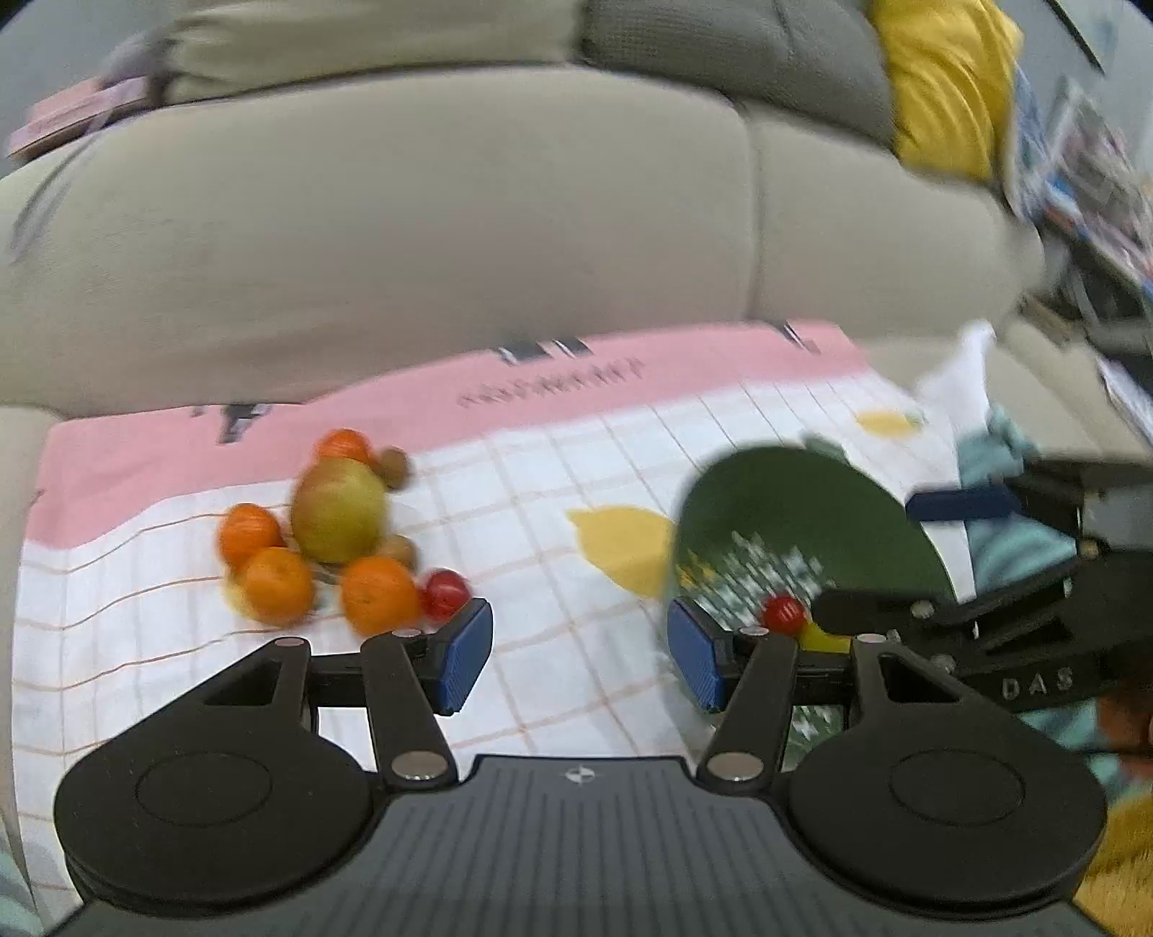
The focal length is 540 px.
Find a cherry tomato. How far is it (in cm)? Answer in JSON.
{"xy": [446, 590], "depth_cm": 28.8}
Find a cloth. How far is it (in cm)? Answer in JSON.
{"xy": [126, 616], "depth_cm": 25.7}
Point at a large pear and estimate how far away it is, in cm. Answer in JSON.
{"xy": [338, 515], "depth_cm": 28.7}
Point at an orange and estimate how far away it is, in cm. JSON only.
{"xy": [378, 590], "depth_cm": 26.8}
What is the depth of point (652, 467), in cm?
40.8
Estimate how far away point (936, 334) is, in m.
0.752
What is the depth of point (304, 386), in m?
0.438
